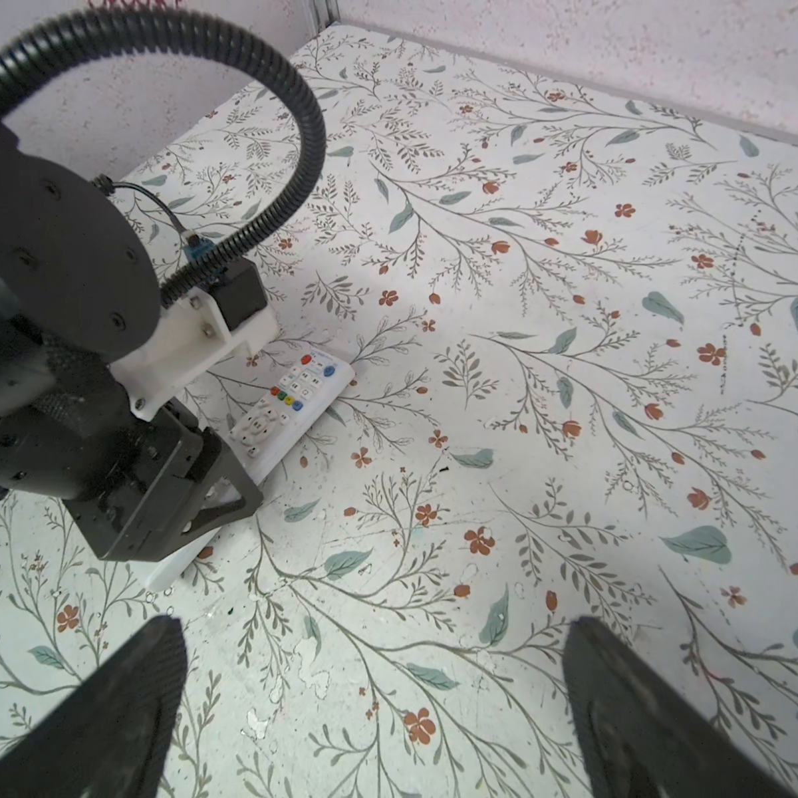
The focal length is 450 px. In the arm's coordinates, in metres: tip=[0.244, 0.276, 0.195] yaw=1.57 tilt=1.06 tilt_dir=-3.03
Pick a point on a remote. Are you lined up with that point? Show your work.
Remote: at (294, 398)
Where the gripper would land if lowered vertically: (436, 678)
Gap right in the picture ≈ -0.086 m
Gap up in the picture ≈ 0.163 m
Picture right, in the arm's axes = (cos(yaw), sin(yaw)) = (cos(1.57), sin(1.57)) = (0.001, 1.000)
Picture up, in the arm's axes = (-sin(yaw), cos(yaw)) = (-1.000, 0.001)
Move = gap right * picture right + gap up * picture up = -0.086 * (0.001, 1.000) + 0.163 * (-1.000, 0.001) = (-0.163, -0.086) m
Goal = tip + move = (0.244, 0.276) + (-0.163, -0.086) = (0.081, 0.190) m
Distance to move = sqrt((-0.163)^2 + (-0.086)^2) = 0.184 m
Lined up (within 0.02 m)? 0.184 >= 0.02, so no
